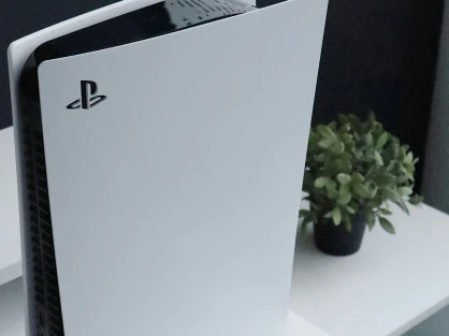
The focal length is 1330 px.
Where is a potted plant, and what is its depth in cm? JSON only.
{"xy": [353, 181], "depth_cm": 159.0}
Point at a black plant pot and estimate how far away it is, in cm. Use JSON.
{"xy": [339, 236], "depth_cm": 162.7}
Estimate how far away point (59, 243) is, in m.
1.03
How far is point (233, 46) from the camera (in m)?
1.06
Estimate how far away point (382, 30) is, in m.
2.09
